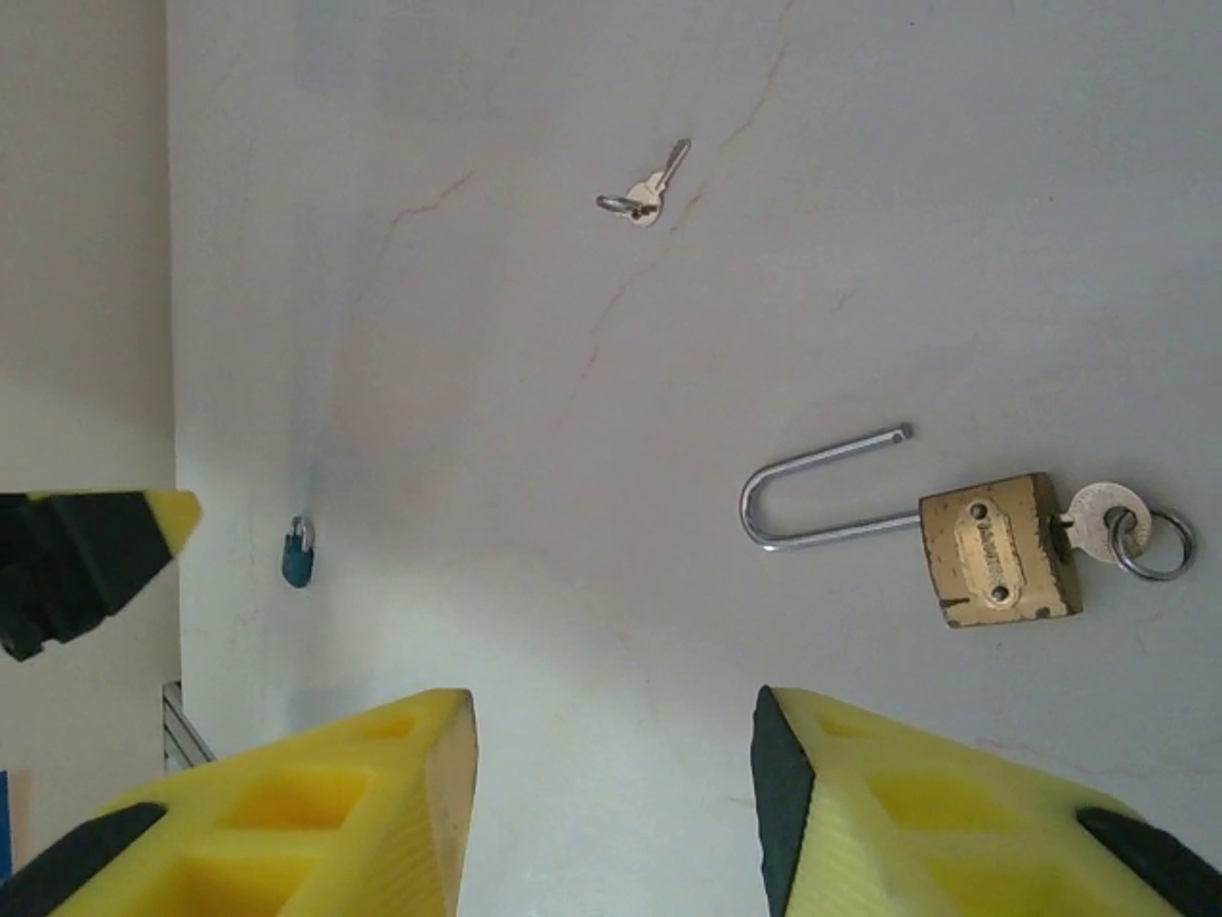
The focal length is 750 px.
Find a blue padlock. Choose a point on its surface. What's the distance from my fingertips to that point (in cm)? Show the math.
Where the fingertips would meet: pixel (617, 726), depth: about 9.4 cm
Blue padlock: pixel (298, 543), depth: about 44.8 cm
Ahead = object depth - fingertip depth = 44.8 - 9.4 = 35.4 cm
Right of the fingertips: about -18.6 cm
Down from the fingertips: about 1.7 cm
Distance = sqrt(ahead^2 + right^2 + down^2) = sqrt(35.4^2 + (-18.6)^2 + 1.7^2) = 40.0 cm
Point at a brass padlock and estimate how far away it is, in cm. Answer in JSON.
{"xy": [999, 539], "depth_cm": 15.6}
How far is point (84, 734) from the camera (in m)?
0.694
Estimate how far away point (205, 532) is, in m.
0.614
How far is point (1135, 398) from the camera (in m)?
0.147
